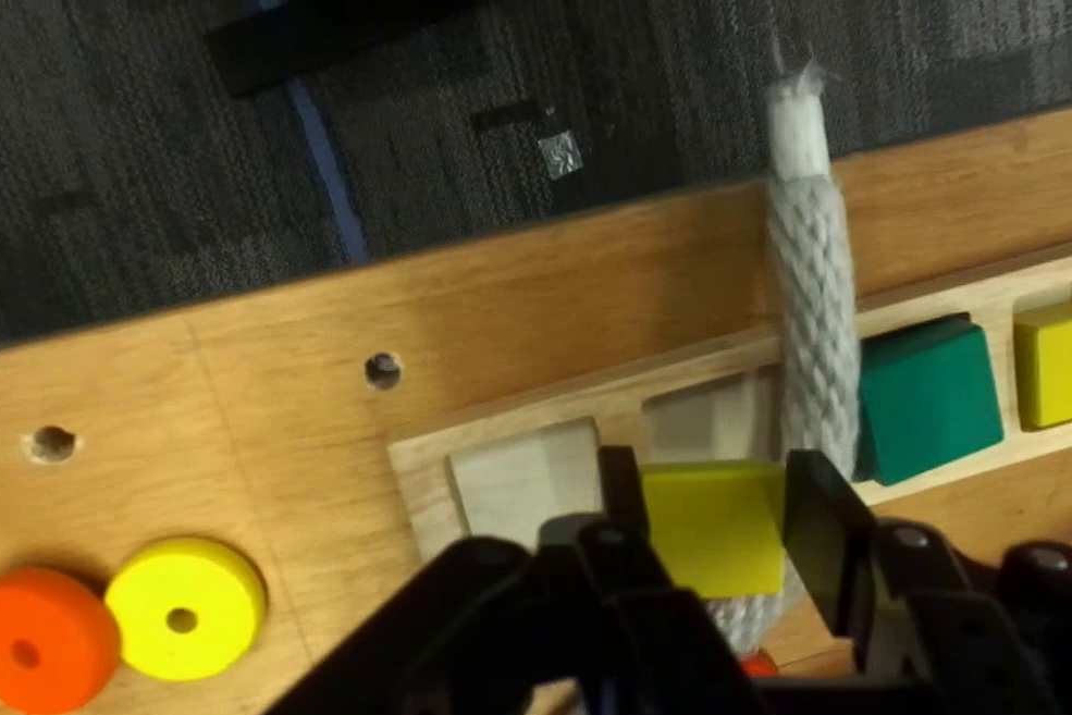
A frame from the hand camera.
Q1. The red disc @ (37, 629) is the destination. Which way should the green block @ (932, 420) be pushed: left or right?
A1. left

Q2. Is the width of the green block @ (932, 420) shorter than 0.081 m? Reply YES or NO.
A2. YES

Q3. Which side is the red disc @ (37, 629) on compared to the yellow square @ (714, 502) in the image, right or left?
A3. left

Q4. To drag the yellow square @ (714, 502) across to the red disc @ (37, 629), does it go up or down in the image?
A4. down

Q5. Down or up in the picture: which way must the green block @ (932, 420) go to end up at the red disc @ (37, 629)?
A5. down

